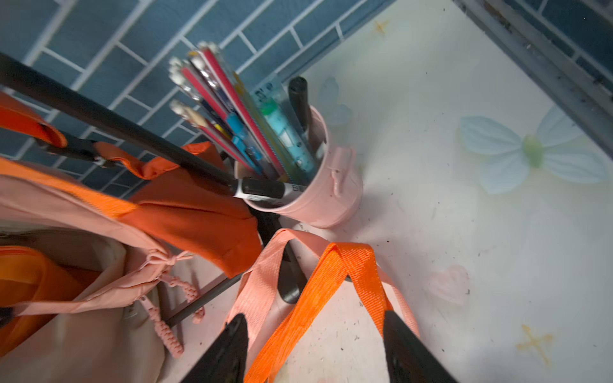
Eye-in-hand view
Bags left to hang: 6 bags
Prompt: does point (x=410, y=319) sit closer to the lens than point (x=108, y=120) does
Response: nope

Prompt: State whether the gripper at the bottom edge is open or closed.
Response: The gripper is open, with its two dark fingers apart.

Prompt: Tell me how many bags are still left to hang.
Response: There are 6 bags left to hang.

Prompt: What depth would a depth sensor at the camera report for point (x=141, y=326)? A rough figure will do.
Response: 32 centimetres

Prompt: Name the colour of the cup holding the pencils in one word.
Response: Pink

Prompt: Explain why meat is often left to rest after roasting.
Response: Resting helps the meat hold on to its juices when it is cut.

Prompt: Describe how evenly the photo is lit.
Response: The lighting is uneven, with the left side noticeably darker than the pale surface on the right.

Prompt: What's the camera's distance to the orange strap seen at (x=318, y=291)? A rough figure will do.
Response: 20 centimetres

